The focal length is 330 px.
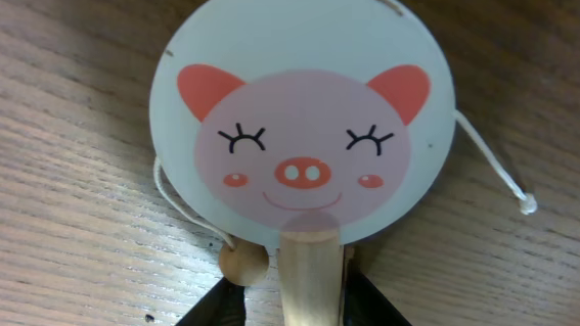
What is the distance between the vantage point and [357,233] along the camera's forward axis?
6.6 centimetres

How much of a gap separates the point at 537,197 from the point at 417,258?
0.105 ft

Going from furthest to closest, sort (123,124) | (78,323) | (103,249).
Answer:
(78,323) > (103,249) > (123,124)

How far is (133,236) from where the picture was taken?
0.273 feet

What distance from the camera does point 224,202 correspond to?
62mm

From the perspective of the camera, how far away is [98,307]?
4.01 inches

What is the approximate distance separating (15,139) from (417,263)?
0.099m

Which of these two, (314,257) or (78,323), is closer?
(314,257)

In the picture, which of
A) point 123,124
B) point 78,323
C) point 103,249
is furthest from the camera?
point 78,323

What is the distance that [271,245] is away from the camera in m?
0.069

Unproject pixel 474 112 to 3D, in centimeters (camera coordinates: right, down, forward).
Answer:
(3.6, -1.0, 6.4)

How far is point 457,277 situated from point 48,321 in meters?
0.130

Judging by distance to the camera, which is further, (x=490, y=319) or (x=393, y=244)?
(x=490, y=319)

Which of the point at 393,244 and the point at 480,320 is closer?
the point at 393,244

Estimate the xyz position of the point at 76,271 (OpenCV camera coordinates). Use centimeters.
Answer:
(-6.0, 3.0, 9.1)

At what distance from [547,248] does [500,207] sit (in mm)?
24

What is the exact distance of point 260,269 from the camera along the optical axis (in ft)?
0.271

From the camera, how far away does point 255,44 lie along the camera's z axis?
47 millimetres

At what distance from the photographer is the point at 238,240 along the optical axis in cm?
8.0

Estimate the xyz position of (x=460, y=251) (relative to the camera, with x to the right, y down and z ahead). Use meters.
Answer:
(0.046, 0.024, 0.088)

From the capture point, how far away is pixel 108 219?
3.12 inches

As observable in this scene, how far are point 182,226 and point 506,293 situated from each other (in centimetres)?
9.8

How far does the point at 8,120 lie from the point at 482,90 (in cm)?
9.0
